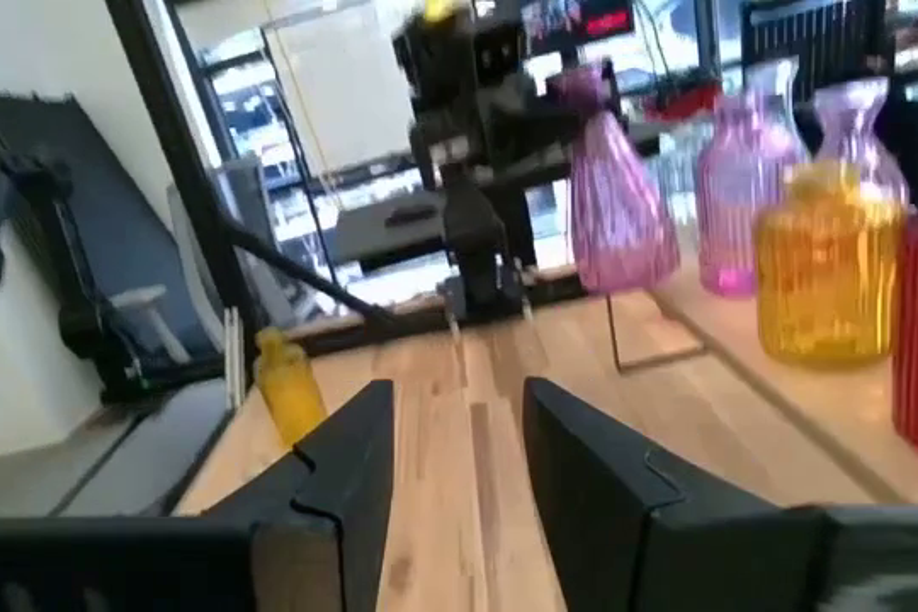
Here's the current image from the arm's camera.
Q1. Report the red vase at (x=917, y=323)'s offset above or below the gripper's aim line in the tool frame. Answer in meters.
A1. Shift 0.023 m down.

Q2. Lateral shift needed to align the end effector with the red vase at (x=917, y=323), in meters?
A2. 0.181 m to the right or so.

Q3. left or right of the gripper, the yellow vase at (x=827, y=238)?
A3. Easy: right.

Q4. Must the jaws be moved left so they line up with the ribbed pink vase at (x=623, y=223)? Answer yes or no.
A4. No.

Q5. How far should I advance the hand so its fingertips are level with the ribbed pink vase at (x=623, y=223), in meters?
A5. Something like 0.260 m.

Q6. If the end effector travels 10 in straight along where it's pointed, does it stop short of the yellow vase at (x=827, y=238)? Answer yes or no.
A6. No.

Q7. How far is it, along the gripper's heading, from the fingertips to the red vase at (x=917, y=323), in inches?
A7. The red vase at (x=917, y=323): 3.8 in.

